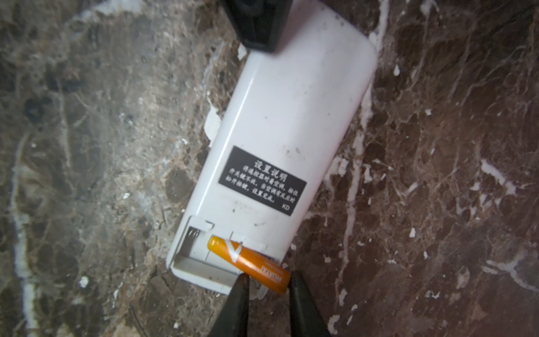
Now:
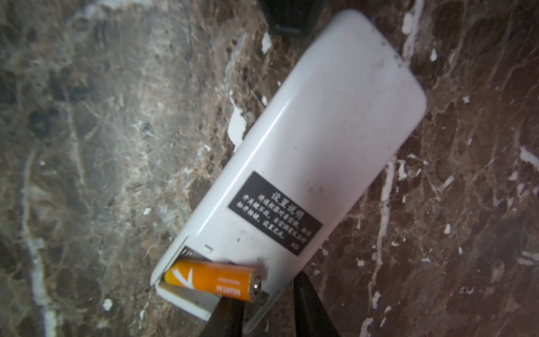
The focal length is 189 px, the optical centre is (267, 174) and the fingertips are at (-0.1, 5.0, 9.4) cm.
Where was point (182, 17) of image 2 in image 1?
[167, 25]
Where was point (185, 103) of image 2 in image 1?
[166, 100]
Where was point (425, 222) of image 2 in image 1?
[390, 224]
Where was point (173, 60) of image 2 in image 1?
[157, 61]
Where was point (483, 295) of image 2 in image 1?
[449, 300]
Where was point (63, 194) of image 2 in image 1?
[50, 175]
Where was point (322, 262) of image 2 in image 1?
[290, 256]
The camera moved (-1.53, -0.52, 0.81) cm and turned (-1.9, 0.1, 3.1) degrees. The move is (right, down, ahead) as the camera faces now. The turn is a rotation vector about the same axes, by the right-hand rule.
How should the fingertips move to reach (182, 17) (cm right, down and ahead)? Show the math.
In image 1: (167, 25)
Lens distortion: small
Corrected for the turn = (167, 25) rotated by (1.9, -0.1, -3.1) degrees = (156, 20)
Parallax in x = 156 - 182 = -26 px
Pixels from centre = 156 - 267 = -111 px
Depth = (focal length * move right - pixels from centre * move ahead) / parallax = (189 * (-1.53) - (-111) * 0.81) / (-26) = (-289.17 - (-89.91)) / (-26) = -199.26 / (-26) = 7.7 cm
Right of the camera: about -3.4 cm
Down from the camera: about -6.0 cm
Offset = (right, down, depth) - fingertips = (-3.4, -6.0, 7.7) - (-0.1, 5.0, 9.4) = (-3.3, -11.0, -1.7) cm
Between the fingers? no
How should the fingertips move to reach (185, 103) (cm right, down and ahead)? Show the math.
In image 1: (166, 100)
Lens distortion: small
Corrected for the turn = (166, 100) rotated by (1.9, -0.1, -3.1) degrees = (160, 98)
Parallax in x = 160 - 185 = -25 px
Pixels from centre = 160 - 267 = -107 px
Depth = (focal length * move right - pixels from centre * move ahead) / parallax = (189 * (-1.53) - (-107) * 0.81) / (-25) = (-289.17 - (-86.67)) / (-25) = -202.5 / (-25) = 8.1 cm
Right of the camera = (x - centre x) * depth / focal length = (185 - 267) * 8.1 / 189 = -3.5 cm
Down from the camera = (y - centre y) * depth / focal length = (103 - 174) * 8.1 / 189 = -3.0 cm
Offset = (right, down, depth) - fingertips = (-3.5, -3.0, 8.1) - (-0.1, 5.0, 9.4) = (-3.4, -8.0, -1.3) cm
Between the fingers? no
